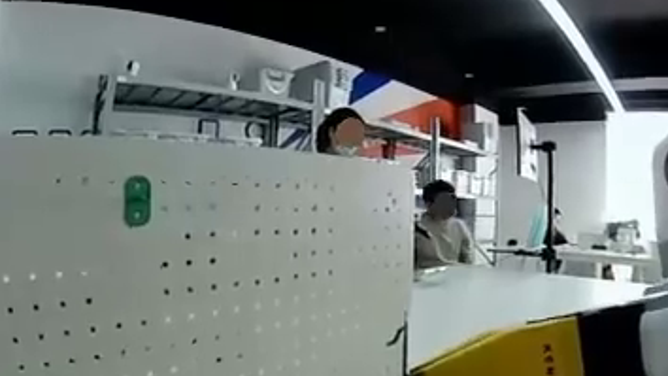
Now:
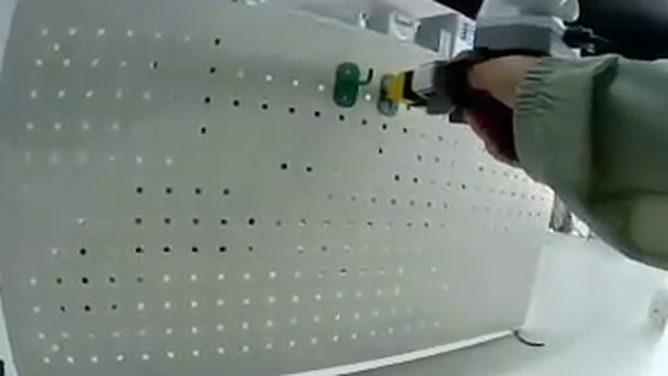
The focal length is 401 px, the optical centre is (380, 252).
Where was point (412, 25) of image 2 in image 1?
[285, 79]
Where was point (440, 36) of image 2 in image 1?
[314, 86]
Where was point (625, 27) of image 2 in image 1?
[500, 45]
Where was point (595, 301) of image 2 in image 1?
hidden
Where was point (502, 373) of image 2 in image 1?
out of view
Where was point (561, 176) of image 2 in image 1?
moved
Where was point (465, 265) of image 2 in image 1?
[320, 353]
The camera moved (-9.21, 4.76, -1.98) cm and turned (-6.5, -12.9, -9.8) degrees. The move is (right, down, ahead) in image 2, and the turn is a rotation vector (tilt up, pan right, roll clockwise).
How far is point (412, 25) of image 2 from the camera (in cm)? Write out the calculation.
Match in image 1: (285, 79)
Lens distortion: too large to triangulate
Depth by eye ≈ 262.2 cm
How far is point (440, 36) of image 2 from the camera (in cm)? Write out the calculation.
Match in image 1: (314, 86)
Lens distortion: too large to triangulate
Depth by eye ≈ 267.0 cm
